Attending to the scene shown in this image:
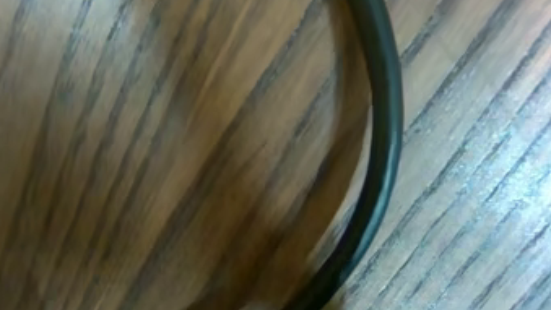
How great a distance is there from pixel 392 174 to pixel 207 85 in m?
0.035

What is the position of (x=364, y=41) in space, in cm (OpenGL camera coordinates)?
(1.4, 1.8, -8.6)

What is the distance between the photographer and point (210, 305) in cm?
10.0

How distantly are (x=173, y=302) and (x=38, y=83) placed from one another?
0.048 m

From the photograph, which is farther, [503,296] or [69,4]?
[503,296]

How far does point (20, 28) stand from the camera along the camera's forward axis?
0.265 feet

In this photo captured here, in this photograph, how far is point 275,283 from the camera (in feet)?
0.329

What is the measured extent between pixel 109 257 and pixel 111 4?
45 millimetres

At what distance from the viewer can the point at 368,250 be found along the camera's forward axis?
100 millimetres

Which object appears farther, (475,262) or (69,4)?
(475,262)

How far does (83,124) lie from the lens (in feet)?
0.285

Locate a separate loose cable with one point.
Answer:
[390,98]

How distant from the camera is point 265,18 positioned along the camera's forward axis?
0.279 feet

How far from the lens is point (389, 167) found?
0.092 m

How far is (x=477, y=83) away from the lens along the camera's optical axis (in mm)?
92

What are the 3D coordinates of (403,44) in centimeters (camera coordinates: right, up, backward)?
(2.0, 1.8, -8.9)
